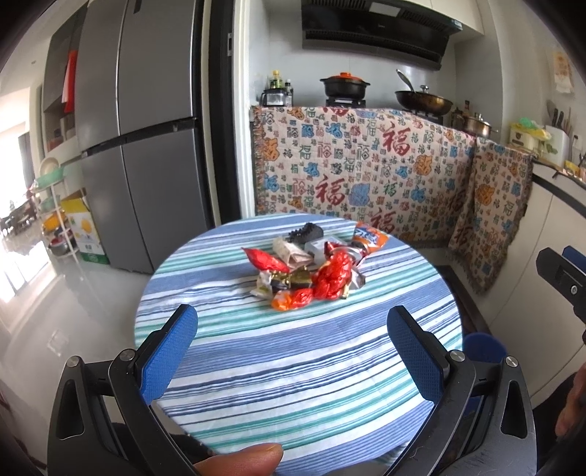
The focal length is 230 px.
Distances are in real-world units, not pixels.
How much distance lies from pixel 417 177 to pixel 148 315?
39.25 inches

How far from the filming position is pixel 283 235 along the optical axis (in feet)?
2.016

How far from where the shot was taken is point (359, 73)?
106.2 centimetres

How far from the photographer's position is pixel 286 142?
0.780m

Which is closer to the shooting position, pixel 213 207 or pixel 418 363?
pixel 418 363

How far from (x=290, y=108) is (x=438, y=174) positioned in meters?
0.662

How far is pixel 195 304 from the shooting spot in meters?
0.388

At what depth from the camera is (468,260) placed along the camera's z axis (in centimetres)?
82.3

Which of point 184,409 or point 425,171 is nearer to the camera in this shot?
point 184,409

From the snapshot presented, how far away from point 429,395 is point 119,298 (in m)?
1.462

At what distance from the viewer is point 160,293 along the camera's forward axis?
0.402 metres

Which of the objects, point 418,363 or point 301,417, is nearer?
point 418,363

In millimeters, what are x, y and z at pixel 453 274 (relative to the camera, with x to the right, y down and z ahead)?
(907, 182, 1012)

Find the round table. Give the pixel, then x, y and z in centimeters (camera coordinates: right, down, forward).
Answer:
(293, 366), at (0.3, 17.9, 29.1)

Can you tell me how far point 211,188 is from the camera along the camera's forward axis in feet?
2.752

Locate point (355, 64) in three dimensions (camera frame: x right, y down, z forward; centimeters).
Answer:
(40.1, -109.5, 102.9)

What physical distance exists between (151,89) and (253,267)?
841 mm

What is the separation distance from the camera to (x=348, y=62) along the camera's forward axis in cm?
102.9
